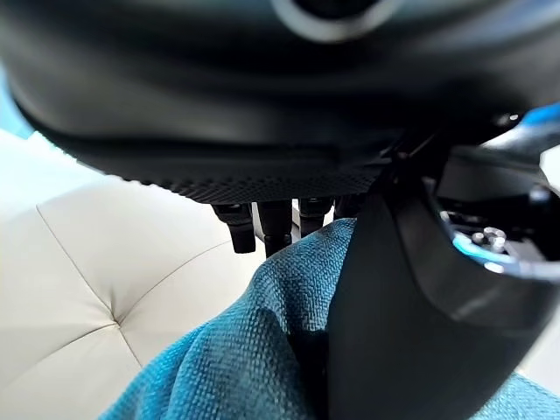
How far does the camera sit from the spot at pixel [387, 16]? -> 42 mm.
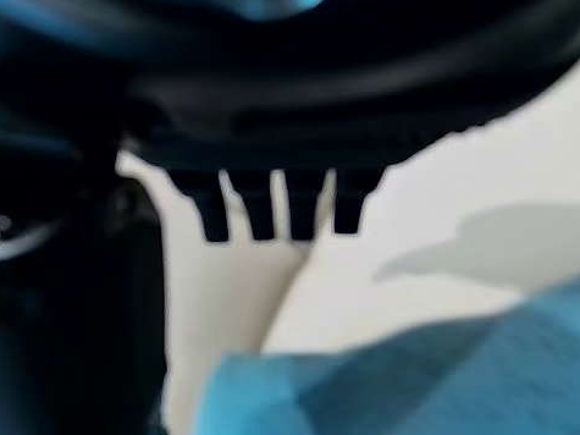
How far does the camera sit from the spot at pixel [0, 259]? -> 50 mm.
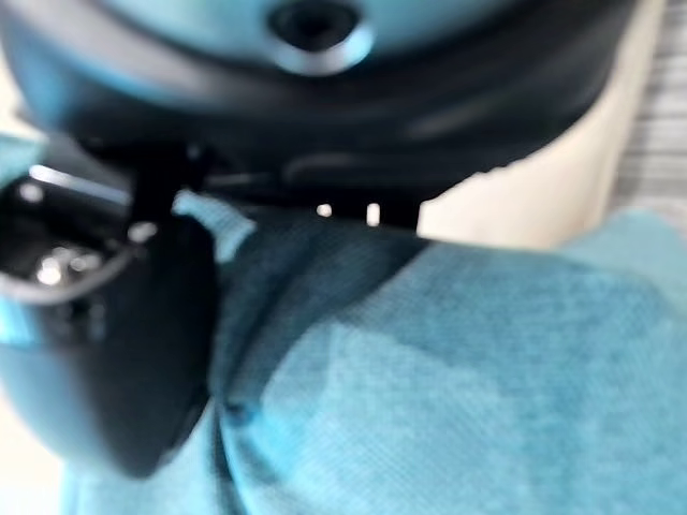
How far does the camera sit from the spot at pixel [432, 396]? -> 85 mm.
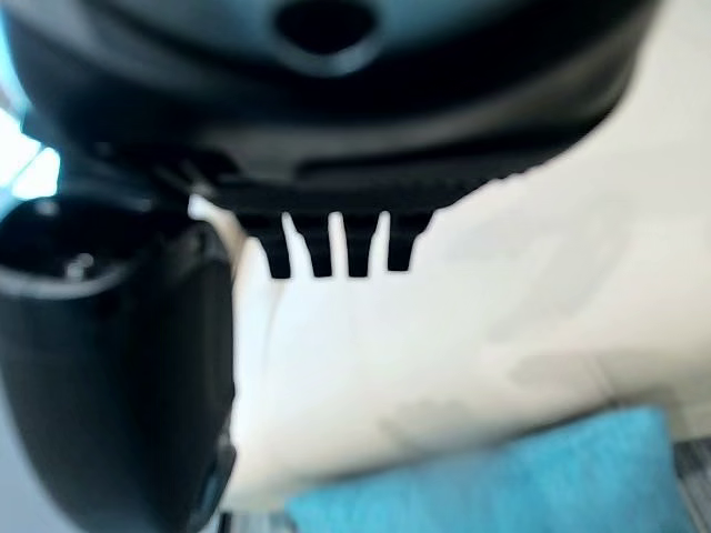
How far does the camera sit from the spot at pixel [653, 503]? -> 182 mm.
